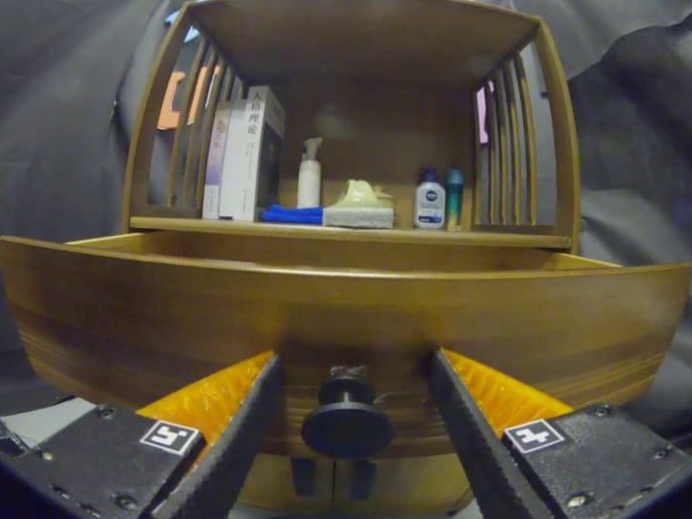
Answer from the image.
Quick sanity check: the blue cloth at [291, 213] more than 100 centimetres out from the camera? True or false?
=> False
Quick sanity check: the dark round knob at [347, 427] more than 25 centimetres out from the camera? True or false?
=> False
Quick sanity check: the tissue pack at [359, 208] more than 20 centimetres out from the camera? True or false?
=> True
Quick sanity check: the small white bottle at [430, 203] more than 150 centimetres out from the camera? True or false?
=> False
